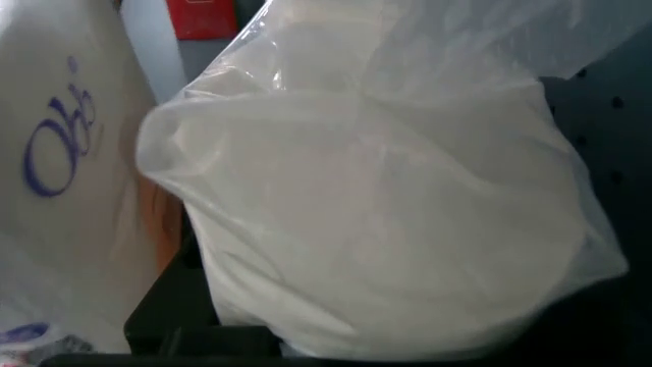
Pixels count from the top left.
The point at column 153, row 40 is at a depth of 14.6 inches.
Looking through the camera, the point at column 205, row 28 is about 14.0 inches away.
The distance separating the point at column 205, row 28 and the point at column 161, row 38 is roughly 2.4 inches.
The camera is separated from the point at column 161, row 38 by 14.8 inches.
